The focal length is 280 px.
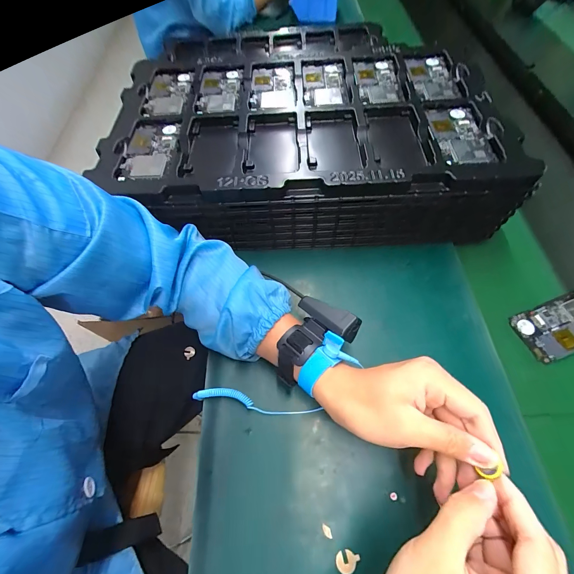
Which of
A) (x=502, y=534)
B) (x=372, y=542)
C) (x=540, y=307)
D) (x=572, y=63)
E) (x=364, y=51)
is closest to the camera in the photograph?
(x=502, y=534)

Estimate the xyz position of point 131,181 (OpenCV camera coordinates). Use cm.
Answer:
(-19.8, -13.4, 35.9)

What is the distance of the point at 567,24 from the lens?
100.3 cm

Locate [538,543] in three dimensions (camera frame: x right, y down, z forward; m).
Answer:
(0.152, 0.155, 0.171)

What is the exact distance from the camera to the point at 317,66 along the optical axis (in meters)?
0.486

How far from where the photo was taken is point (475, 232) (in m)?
0.416

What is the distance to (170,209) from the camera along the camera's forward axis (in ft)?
1.187

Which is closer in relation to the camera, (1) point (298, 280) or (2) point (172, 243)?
(2) point (172, 243)

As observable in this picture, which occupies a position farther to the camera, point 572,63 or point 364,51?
point 572,63

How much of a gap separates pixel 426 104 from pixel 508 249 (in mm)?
266

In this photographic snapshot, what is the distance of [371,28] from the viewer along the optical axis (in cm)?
76.1

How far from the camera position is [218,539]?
0.270 m

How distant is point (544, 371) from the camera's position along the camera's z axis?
0.348 meters

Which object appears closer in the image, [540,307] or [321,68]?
[540,307]

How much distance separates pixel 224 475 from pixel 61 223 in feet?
0.936

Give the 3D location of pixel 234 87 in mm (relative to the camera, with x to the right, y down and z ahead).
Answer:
(-85, -327, 462)

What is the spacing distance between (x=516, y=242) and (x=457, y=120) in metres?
0.224

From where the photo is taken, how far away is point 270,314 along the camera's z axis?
309 millimetres

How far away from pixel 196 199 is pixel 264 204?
8.6 cm

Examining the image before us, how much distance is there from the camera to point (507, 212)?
384mm

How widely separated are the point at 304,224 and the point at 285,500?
0.325 m

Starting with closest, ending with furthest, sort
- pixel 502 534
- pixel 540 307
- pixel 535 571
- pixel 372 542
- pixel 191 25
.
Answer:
pixel 535 571, pixel 502 534, pixel 372 542, pixel 540 307, pixel 191 25

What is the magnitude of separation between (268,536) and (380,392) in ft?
0.603
